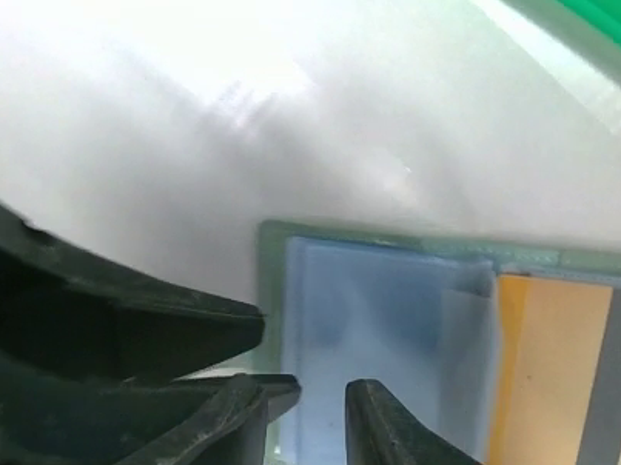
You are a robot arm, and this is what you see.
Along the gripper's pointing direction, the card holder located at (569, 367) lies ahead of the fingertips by 3.3 cm.
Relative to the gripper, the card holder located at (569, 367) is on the right.
